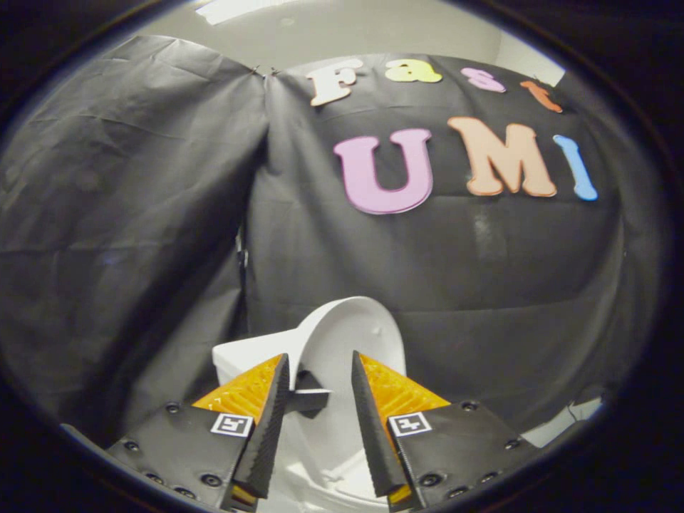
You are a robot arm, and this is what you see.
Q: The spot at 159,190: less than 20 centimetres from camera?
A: Nope
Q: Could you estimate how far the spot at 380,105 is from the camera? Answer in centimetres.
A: 64.9 centimetres
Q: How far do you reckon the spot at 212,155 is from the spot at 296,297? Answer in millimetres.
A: 602 millimetres
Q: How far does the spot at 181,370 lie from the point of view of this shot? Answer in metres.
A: 0.452 metres
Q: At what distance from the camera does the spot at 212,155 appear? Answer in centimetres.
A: 59.3 centimetres
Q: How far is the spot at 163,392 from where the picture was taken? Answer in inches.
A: 14.8 inches
